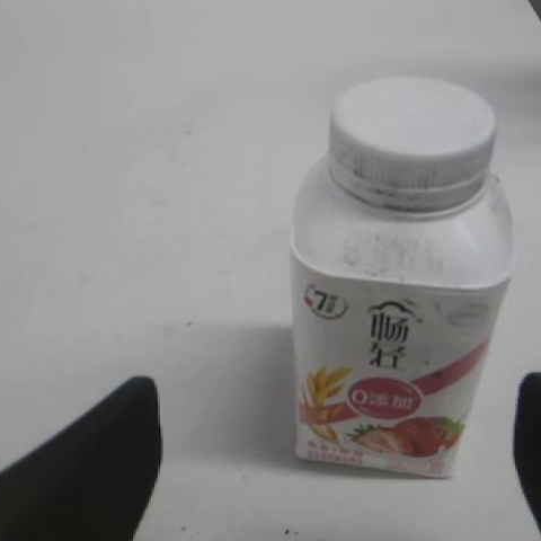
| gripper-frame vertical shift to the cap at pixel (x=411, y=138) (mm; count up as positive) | +56 |
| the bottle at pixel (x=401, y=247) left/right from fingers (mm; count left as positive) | -15 |
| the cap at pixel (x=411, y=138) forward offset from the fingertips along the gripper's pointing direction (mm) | 23 |
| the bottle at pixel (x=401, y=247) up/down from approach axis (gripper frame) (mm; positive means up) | +31 |
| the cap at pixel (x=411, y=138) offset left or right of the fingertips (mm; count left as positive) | -16 |
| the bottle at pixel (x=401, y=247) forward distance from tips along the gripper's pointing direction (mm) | 20 |
